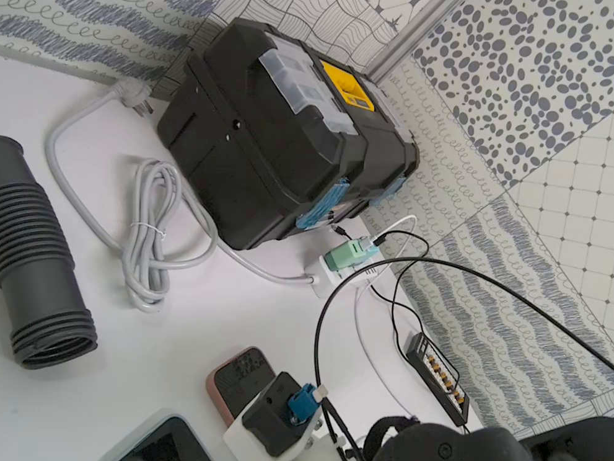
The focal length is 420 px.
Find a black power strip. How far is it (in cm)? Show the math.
Pixel: (439, 375)
Edge pixels: (412, 339), (468, 415)
Size in pixels = √((468 - 412)² + (415 - 339)²) = 94 px
True size ≈ 14.4 cm
Distance = focal length · true size / size in pixels = 420 · 14.4 / 94 = 64.3 cm
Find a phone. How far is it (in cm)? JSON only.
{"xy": [245, 375], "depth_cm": 38.7}
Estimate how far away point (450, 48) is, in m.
0.78
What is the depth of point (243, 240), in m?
0.48
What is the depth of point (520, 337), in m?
0.74
